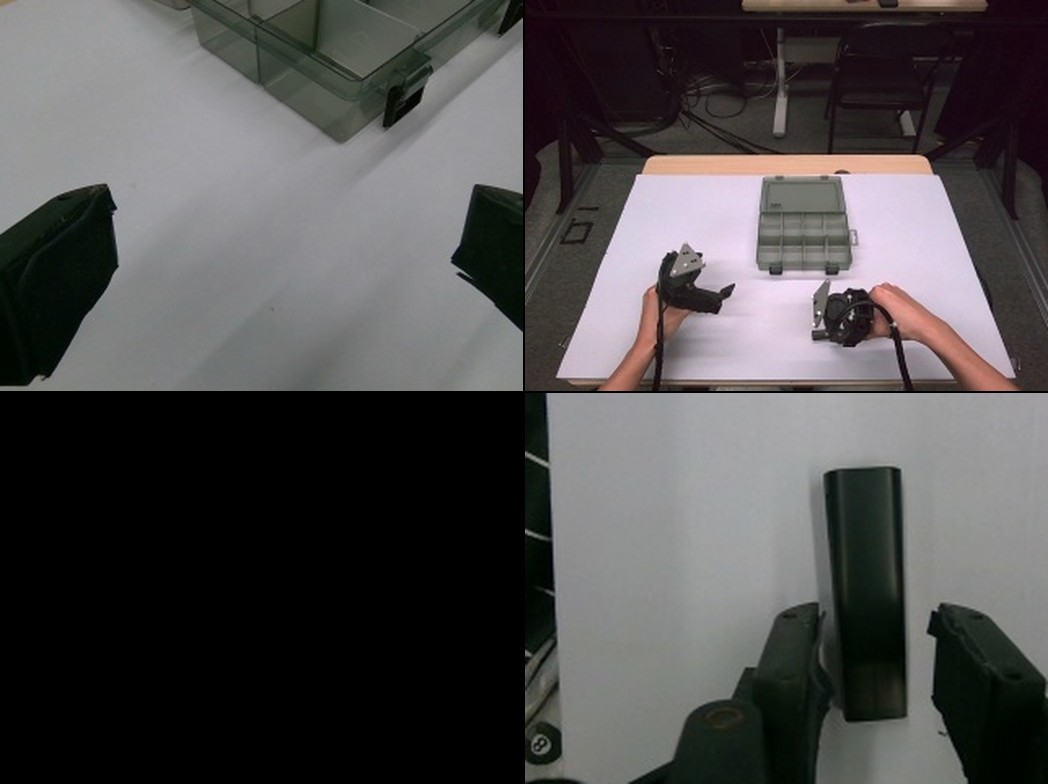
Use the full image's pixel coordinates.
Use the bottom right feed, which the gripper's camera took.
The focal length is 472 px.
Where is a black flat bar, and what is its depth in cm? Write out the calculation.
Position in the image: (865, 585)
Edges: (859, 469), (865, 720)
Apparent size = √((865 − 859)² + (720 − 469)²) = 251 px
True size ≈ 6.1 cm
Distance from the camera = focal length × true size / apparent size = 472 × 6.1 / 251 = 11.5 cm
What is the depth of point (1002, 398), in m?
0.118
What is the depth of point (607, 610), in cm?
11.9
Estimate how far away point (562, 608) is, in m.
0.118
